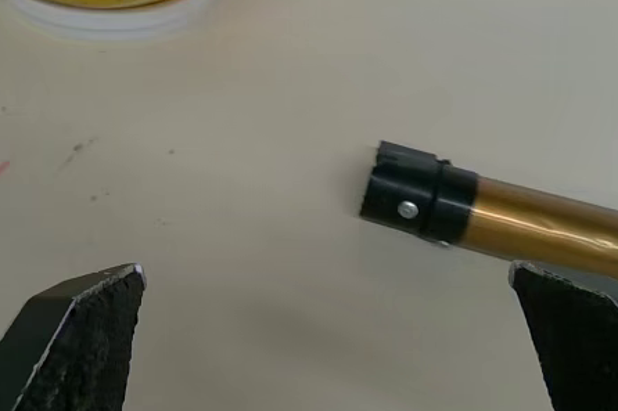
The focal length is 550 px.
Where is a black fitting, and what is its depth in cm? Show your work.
Position in the image: (421, 195)
Opposite edges: (371, 178), (471, 209)
Apparent size = sqrt((471 - 371)^2 + (209 - 178)^2) = 105 px
Actual size: about 3.8 cm
Distance = focal length * actual size / apparent size = 550 * 3.8 / 105 = 19.9 cm
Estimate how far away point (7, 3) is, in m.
0.293
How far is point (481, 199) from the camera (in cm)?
19.8
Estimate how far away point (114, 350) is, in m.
0.088
